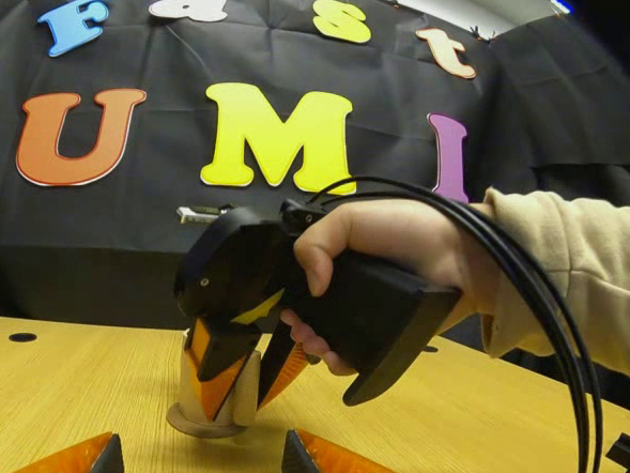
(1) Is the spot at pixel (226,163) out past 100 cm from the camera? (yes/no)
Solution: No.
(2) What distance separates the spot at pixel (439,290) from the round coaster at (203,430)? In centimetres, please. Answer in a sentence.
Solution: It's about 25 cm.
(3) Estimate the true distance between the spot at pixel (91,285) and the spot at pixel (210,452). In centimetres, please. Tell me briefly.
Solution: ~48 cm
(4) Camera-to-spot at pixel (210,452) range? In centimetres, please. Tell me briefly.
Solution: Depth: 22 cm.
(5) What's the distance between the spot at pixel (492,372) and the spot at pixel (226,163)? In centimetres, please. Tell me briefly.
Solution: Just about 70 cm.
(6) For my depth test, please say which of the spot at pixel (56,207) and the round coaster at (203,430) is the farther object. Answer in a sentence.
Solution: That's the spot at pixel (56,207).
